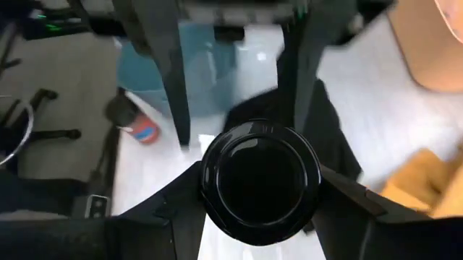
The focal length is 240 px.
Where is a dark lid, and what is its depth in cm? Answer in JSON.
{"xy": [261, 177], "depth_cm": 8.2}
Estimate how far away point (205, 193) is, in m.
0.082
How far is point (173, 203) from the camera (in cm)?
6.7
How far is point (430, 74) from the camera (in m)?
0.387
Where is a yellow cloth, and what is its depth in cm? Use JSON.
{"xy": [423, 186], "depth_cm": 35.0}
